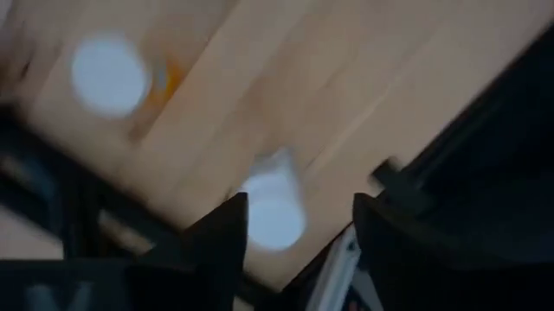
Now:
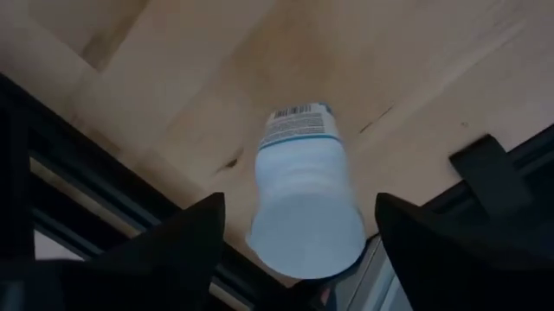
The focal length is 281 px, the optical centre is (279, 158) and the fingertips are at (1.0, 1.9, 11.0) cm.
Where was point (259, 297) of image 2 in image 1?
[258, 302]
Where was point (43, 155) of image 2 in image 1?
[106, 210]
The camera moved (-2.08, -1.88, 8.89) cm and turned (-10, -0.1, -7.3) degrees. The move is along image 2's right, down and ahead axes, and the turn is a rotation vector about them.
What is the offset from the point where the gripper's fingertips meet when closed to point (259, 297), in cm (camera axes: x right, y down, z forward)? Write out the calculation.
In image 1: (258, 302)
Lens distortion: small
Without the rotation = (258, 302) rotated by (10, 0.1, 7.3) degrees = (246, 241)
Disparity in y = 241 - 297 = -56 px
Pixels from centre = 241 - 158 = 83 px
Depth = (focal length * move down - pixels from centre * move ahead) / disparity = (281 * (-1.88) - 83 * 8.89) / (-56) = (-528.28 - 737.87) / (-56) = -1266.15 / (-56) = 22.6 cm
Right of the camera: about -1.6 cm
Down from the camera: about 11.3 cm
From the fingertips = (right, down, depth) - fingertips = (-1.6, 11.3, 22.6) - (1.0, 1.9, 11.0) = (-2.6, 9.4, 11.6) cm
Between the fingers? no
